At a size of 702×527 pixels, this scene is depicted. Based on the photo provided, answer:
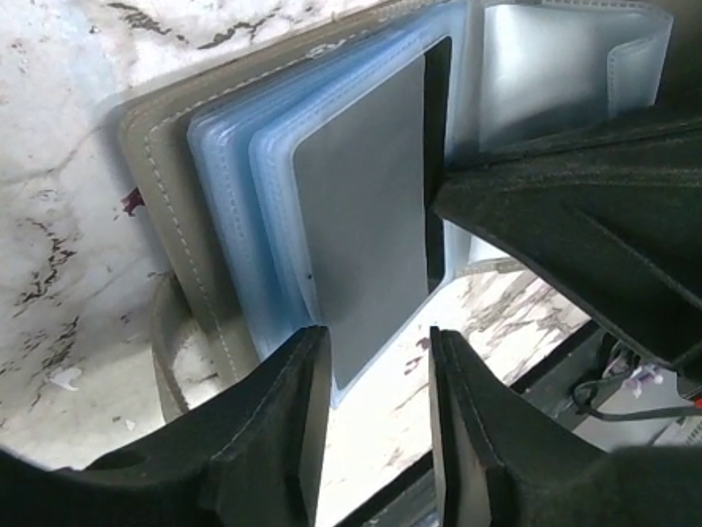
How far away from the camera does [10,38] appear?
97mm

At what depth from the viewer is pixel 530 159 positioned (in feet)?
0.511

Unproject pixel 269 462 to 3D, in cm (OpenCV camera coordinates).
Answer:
(-1.0, 2.5, 7.8)

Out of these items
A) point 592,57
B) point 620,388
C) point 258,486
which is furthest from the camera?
point 620,388

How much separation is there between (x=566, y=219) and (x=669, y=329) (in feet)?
0.142

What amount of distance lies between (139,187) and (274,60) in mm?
36

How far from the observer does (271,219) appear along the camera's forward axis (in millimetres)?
127

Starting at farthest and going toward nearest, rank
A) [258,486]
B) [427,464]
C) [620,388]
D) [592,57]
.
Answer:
[620,388] > [427,464] > [592,57] > [258,486]

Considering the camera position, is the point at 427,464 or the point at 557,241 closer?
the point at 557,241

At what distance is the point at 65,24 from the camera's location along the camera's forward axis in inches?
3.96

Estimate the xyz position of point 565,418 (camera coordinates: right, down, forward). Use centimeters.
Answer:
(15.3, 11.1, 43.1)

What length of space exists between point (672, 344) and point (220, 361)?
120 millimetres

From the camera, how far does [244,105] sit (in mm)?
119

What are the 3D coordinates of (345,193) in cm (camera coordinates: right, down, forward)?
(-0.1, -1.5, 13.9)

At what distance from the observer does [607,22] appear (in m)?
0.136

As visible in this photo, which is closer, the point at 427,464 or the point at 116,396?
the point at 116,396

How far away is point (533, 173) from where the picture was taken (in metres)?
0.151

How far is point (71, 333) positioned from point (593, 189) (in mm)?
123

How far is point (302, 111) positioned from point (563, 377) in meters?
0.315

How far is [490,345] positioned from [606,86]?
0.155m

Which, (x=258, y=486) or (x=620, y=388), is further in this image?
(x=620, y=388)

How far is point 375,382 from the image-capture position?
23.1cm

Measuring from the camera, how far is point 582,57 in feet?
0.472
